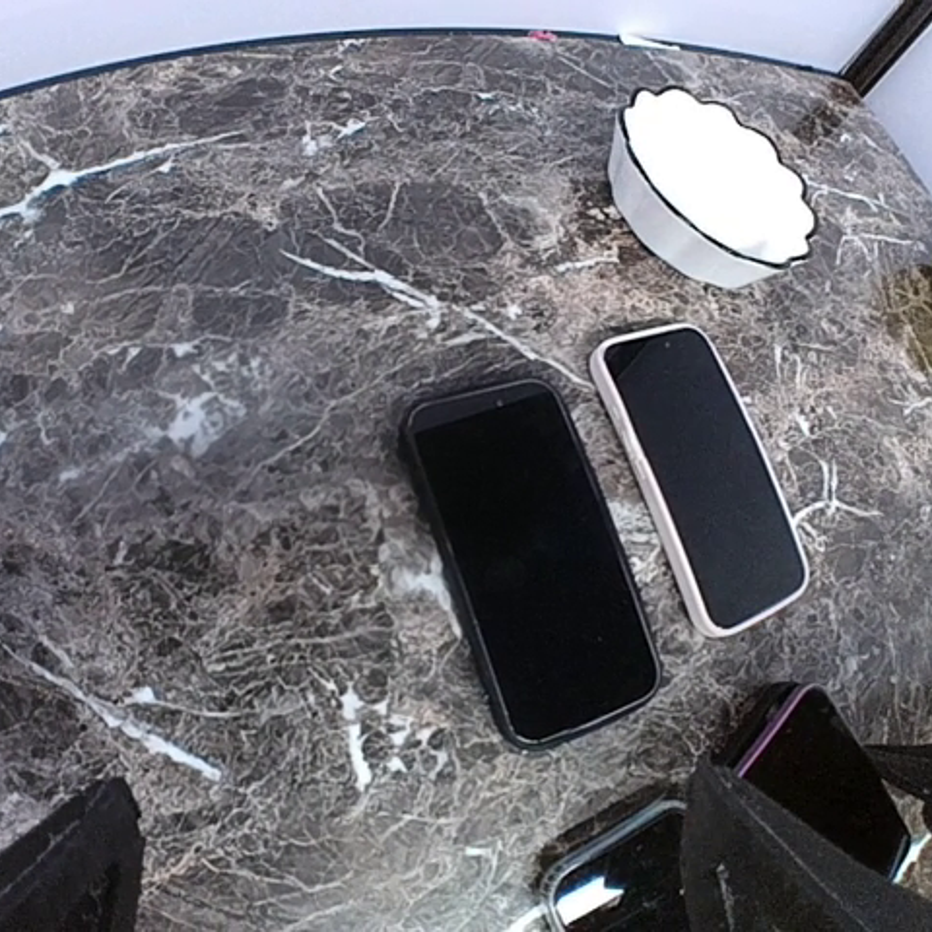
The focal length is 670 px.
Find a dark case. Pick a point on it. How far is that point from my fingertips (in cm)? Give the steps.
Where the fingertips would meet: pixel (414, 822), depth ~ 9.2 cm
Dark case: pixel (531, 564), depth ~ 26.2 cm
Ahead = object depth - fingertip depth = 26.2 - 9.2 = 17.0 cm
Right of the fingertips ~ 5.1 cm
Down from the fingertips ~ -1.6 cm
Distance = sqrt(ahead**2 + right**2 + down**2) = sqrt(17.0**2 + 5.1**2 + (-1.6)**2) = 17.8 cm
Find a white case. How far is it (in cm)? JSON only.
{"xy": [701, 476], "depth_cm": 29.2}
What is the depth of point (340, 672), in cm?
24.6
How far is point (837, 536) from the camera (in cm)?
31.3
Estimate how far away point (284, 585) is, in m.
0.253
